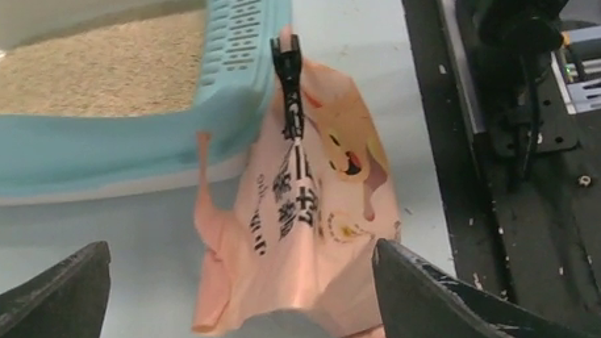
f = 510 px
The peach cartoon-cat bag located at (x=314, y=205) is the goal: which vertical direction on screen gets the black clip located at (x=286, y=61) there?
Down
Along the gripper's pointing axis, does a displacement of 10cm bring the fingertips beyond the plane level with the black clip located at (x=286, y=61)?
Nope
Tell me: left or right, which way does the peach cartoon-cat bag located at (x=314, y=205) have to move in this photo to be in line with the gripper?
Left
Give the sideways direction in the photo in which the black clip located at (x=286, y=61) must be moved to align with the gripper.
Left
